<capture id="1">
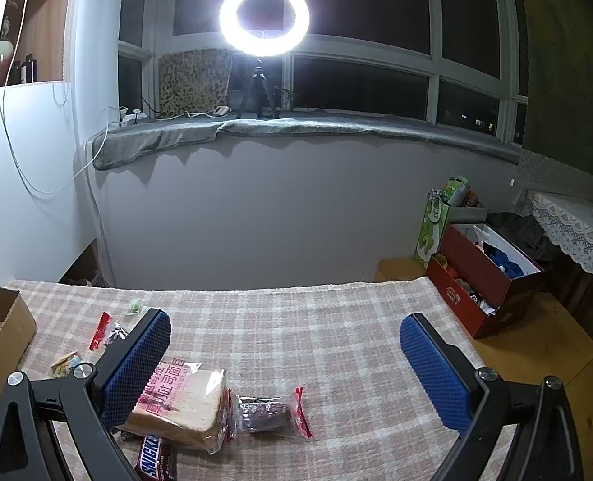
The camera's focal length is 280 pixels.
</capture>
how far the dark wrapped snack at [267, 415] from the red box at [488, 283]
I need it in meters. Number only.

0.639

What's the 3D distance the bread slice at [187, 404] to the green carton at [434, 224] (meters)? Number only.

0.848

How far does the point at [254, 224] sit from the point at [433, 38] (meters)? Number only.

1.544

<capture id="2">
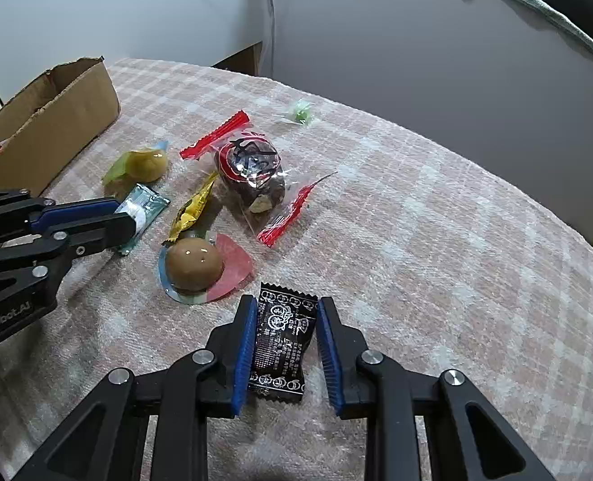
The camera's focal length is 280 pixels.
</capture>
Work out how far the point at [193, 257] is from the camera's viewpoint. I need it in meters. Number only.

0.123

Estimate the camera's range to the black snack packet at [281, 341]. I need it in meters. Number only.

0.114

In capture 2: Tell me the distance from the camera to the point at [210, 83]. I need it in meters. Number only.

0.233

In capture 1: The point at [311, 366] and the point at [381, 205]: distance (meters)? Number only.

0.645

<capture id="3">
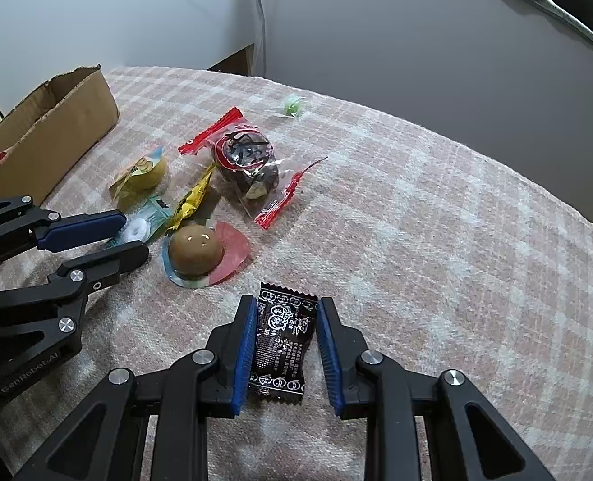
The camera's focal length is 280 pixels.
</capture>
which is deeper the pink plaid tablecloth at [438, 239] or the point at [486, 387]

pink plaid tablecloth at [438, 239]

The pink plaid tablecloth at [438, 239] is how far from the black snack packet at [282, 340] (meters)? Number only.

0.105

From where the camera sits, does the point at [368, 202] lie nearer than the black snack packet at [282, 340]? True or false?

False

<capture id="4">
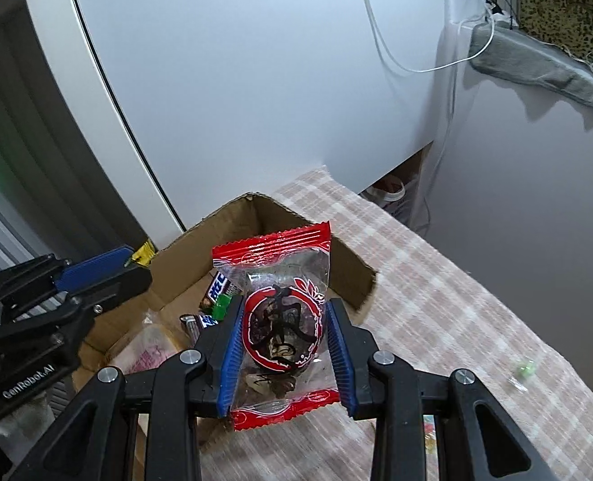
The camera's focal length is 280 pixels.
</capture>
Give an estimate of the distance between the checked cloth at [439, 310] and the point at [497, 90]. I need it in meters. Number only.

0.500

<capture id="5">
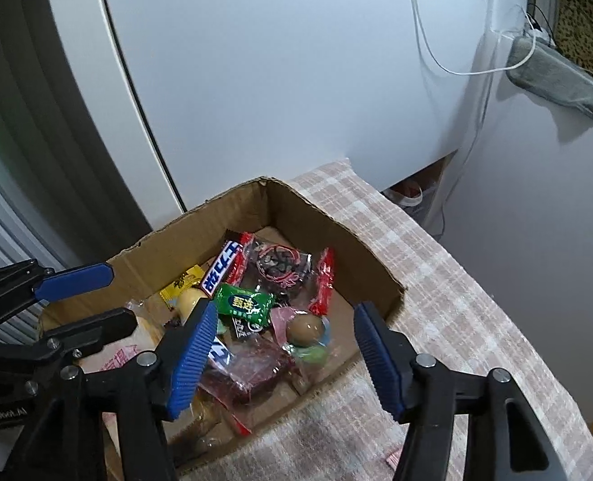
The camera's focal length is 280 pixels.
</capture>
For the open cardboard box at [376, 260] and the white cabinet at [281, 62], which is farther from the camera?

white cabinet

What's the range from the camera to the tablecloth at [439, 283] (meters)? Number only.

0.231

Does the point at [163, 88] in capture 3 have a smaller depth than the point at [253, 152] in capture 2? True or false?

False

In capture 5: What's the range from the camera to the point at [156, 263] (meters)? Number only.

0.223

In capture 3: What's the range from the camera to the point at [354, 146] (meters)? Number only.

0.188

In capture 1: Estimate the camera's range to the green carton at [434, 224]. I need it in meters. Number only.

0.819

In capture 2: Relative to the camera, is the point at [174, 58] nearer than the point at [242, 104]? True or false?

False

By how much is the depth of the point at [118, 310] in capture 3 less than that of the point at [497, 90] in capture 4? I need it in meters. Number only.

0.274

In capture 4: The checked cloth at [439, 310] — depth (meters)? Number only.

0.236

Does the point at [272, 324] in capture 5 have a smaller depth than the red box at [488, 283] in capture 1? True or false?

True

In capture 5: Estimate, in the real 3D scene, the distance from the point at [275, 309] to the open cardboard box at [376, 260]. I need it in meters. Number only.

0.083

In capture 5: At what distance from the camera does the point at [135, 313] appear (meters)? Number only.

0.187

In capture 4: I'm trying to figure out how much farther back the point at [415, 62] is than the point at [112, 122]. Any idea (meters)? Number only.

0.221

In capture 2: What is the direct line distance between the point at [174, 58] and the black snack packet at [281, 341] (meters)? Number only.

0.563

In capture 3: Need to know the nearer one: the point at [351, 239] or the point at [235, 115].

point at [351, 239]

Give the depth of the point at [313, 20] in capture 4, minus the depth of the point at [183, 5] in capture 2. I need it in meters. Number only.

-0.100

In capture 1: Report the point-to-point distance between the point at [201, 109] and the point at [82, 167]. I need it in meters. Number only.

0.734

